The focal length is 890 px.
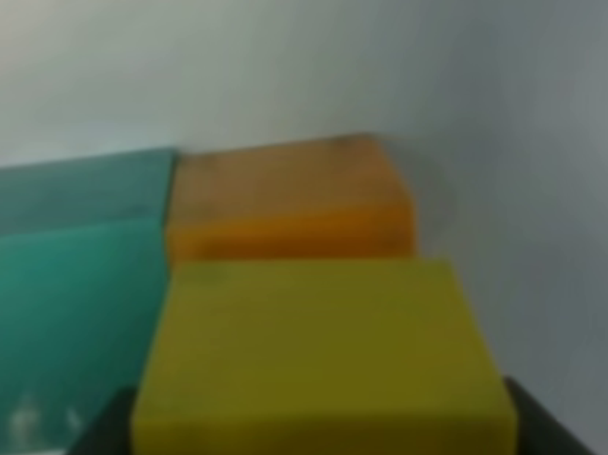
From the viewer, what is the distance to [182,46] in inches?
7.08

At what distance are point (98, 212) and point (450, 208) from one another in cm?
8.2

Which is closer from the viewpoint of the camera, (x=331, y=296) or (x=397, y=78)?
(x=331, y=296)

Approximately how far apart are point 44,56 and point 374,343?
0.335 feet

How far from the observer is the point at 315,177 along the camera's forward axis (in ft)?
0.54

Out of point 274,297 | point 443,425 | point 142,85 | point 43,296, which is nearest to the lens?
point 443,425

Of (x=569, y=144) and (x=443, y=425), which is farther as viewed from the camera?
(x=569, y=144)

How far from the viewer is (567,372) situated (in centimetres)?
21.7

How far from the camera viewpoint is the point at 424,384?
4.08 inches

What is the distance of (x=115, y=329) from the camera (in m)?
0.15

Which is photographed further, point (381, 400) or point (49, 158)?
point (49, 158)

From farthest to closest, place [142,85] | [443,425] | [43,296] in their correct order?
[142,85]
[43,296]
[443,425]

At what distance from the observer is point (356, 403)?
0.10 meters

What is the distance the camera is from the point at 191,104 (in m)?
0.18

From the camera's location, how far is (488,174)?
0.646ft

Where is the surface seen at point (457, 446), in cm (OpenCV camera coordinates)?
(1.7, 2.4, 10.1)

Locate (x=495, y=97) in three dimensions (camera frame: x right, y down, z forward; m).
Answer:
(0.041, -0.028, 0.191)

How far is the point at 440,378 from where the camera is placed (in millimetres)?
105

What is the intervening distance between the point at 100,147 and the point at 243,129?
1.19 inches

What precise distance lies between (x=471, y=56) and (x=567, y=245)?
0.05m

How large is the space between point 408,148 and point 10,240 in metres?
0.09

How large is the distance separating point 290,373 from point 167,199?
0.204 feet

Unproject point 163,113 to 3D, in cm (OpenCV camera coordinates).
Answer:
(-2.9, -2.4, 18.4)
